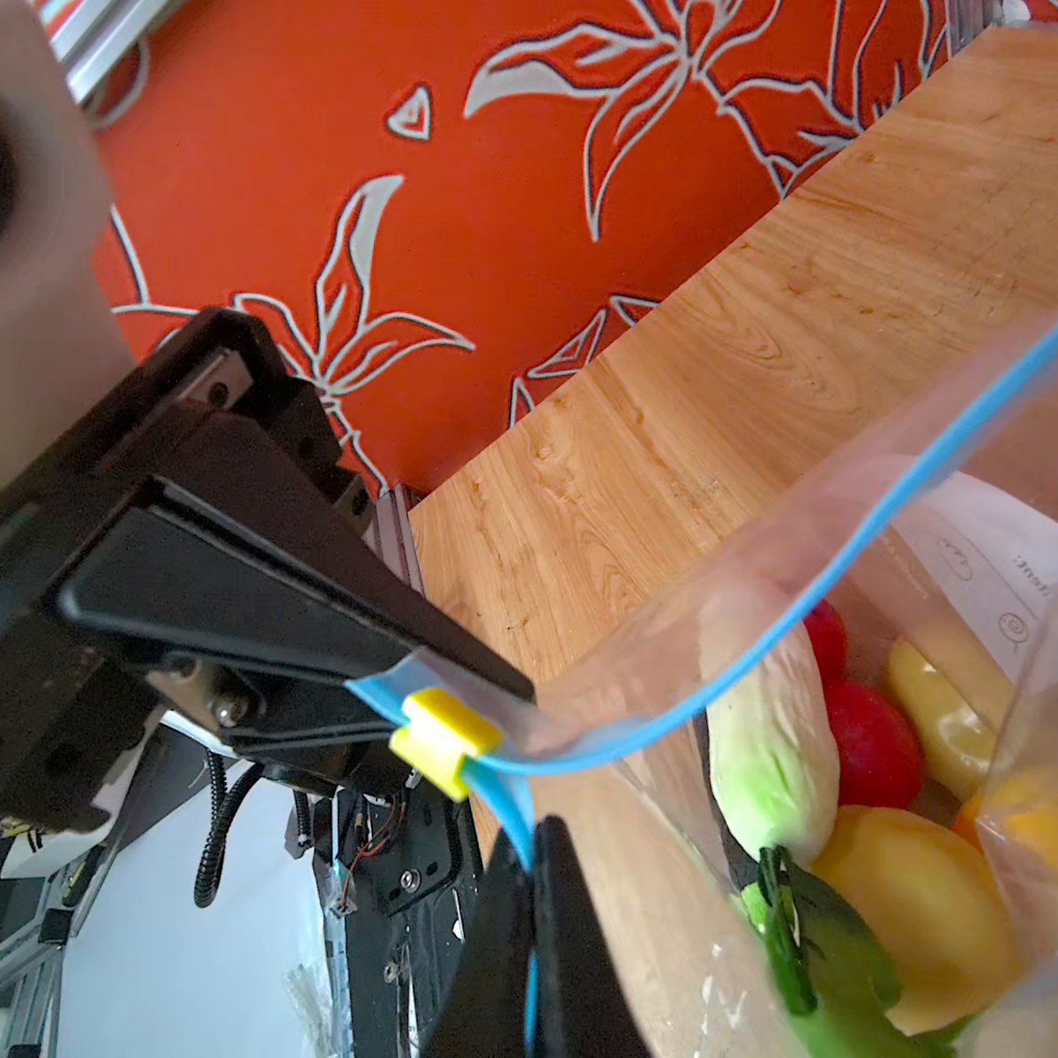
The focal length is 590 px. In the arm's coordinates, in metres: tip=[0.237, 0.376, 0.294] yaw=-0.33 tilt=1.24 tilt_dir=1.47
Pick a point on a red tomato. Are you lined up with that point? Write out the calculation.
Red tomato: pixel (871, 741)
Where the gripper would land if lowered vertically: (773, 943)
Gap right in the picture ≈ 0.043 m
Gap up in the picture ≈ 0.071 m
Picture right, in the arm's axes = (cos(yaw), sin(yaw)) = (cos(-0.33), sin(-0.33)) = (0.946, -0.324)
Picture up, in the arm's axes = (-sin(yaw), cos(yaw)) = (0.324, 0.946)
Move = gap right · picture right + gap up · picture up = 0.043 · (0.946, -0.324) + 0.071 · (0.324, 0.946) = (0.064, 0.053) m
New position = tip + move = (0.237, 0.376) + (0.064, 0.053) = (0.301, 0.429) m
Distance to move = √(0.064² + 0.053²) = 0.083 m
Lined up (within 0.02 m)? 0.083 ≥ 0.02, so no
